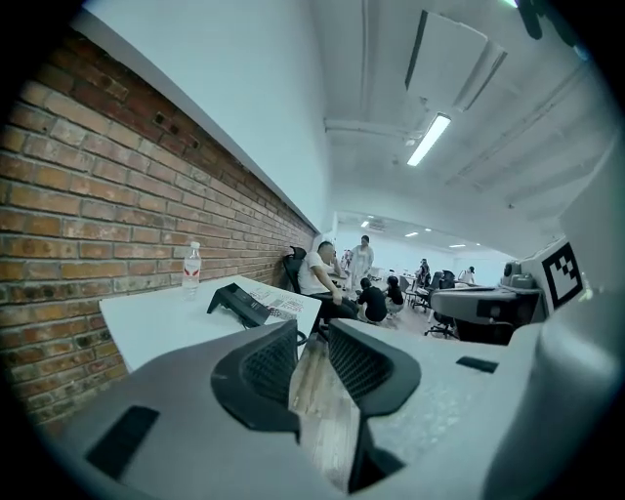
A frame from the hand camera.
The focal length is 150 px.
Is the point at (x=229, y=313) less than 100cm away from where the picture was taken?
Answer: Yes
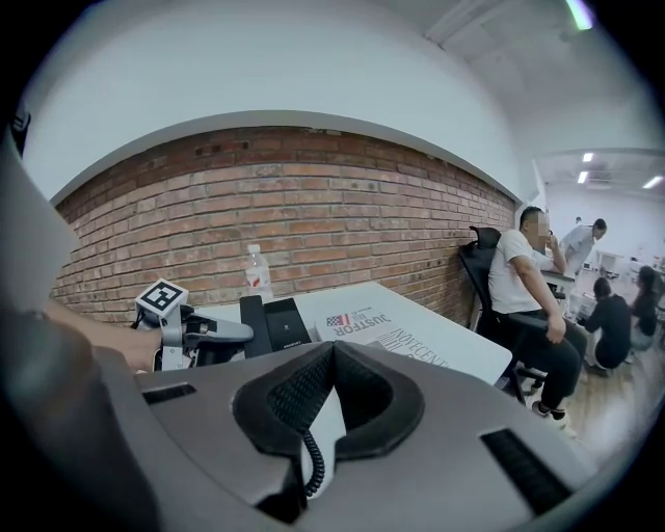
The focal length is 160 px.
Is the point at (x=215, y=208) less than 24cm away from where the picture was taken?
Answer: No
